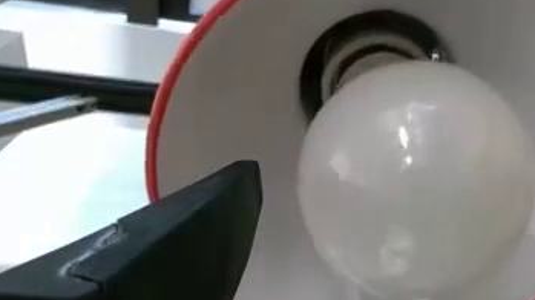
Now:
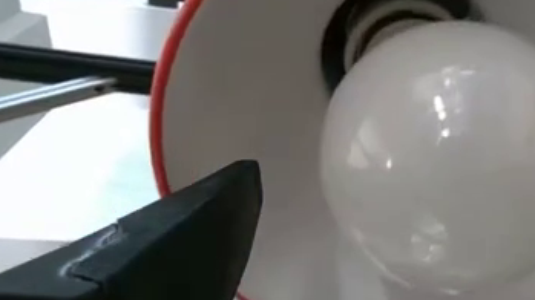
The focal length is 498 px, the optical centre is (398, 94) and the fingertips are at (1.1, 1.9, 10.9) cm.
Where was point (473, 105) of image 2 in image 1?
[433, 137]
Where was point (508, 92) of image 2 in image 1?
[464, 125]
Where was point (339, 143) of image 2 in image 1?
[318, 160]
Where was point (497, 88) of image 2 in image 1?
[455, 121]
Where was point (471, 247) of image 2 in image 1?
[435, 259]
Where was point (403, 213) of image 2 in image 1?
[373, 230]
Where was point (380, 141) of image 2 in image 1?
[352, 165]
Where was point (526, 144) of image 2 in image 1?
[479, 170]
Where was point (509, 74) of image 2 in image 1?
[465, 109]
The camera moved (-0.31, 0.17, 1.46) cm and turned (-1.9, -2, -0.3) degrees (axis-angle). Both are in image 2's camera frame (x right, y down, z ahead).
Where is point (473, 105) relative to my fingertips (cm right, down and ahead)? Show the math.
Same point in image 1: (433, 137)
Lens distortion: small
Without the rotation = (433, 137) rotated by (1.9, 2, 0.3) degrees = (450, 121)
Disparity in x = 450 - 473 = -23 px
Pixels from centre = 450 - 398 = 52 px
Depth = (focal length · move right - pixels from centre · move ahead) / disparity = (498 · (-0.31) - 52 · 1.46) / (-23) = (-154.38 - 75.92) / (-23) = -230.3 / (-23) = 10.0 cm
Right of the camera = (x - centre x) · depth / focal length = (473 - 398) · 10.0 / 498 = 1.5 cm
Down from the camera = (y - centre y) · depth / focal length = (105 - 94) · 10.0 / 498 = 0.2 cm
Offset = (right, down, depth) - fingertips = (1.5, 0.2, 10.0) - (1.1, 1.9, 10.9) = (0.4, -1.7, -0.9) cm
Between the fingers? no
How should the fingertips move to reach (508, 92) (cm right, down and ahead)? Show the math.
Same point in image 1: (464, 125)
Lens distortion: small
Without the rotation = (464, 125) rotated by (1.9, 2, 0.3) degrees = (482, 109)
Disparity in x = 482 - 508 = -26 px
Pixels from centre = 482 - 398 = 84 px
Depth = (focal length · move right - pixels from centre · move ahead) / disparity = (498 · (-0.31) - 84 · 1.46) / (-26) = (-154.38 - 122.64) / (-26) = -277.02 / (-26) = 10.7 cm
Right of the camera = (x - centre x) · depth / focal length = (508 - 398) · 10.7 / 498 = 2.4 cm
Down from the camera = (y - centre y) · depth / focal length = (92 - 94) · 10.7 / 498 = 0.0 cm
Offset = (right, down, depth) - fingertips = (2.4, 0.0, 10.7) - (1.1, 1.9, 10.9) = (1.3, -1.9, -0.2) cm
Between the fingers? no
